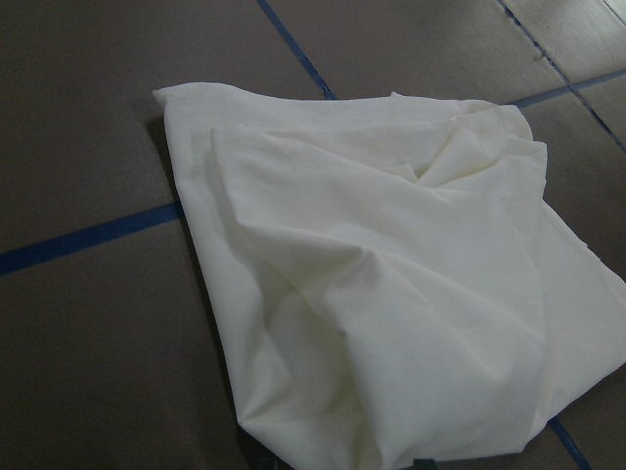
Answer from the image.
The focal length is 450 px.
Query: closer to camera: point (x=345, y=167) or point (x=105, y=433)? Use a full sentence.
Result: Of the two, point (x=345, y=167) and point (x=105, y=433), the one nearest the camera is point (x=105, y=433).
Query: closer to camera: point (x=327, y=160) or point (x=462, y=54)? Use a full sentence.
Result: Of the two, point (x=327, y=160) and point (x=462, y=54), the one nearest the camera is point (x=327, y=160).
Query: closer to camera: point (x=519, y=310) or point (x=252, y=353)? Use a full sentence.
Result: Of the two, point (x=519, y=310) and point (x=252, y=353), the one nearest the camera is point (x=252, y=353).
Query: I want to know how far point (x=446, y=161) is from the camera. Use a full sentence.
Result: The depth of point (x=446, y=161) is 14.0 inches.
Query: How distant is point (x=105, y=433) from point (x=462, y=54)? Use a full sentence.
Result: The actual distance between point (x=462, y=54) and point (x=105, y=433) is close to 18.8 inches.
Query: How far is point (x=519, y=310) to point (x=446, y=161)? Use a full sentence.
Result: The distance of point (x=519, y=310) from point (x=446, y=161) is about 4.9 inches.
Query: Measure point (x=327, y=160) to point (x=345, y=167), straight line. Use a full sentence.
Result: The direct distance between point (x=327, y=160) and point (x=345, y=167) works out to 0.5 inches.
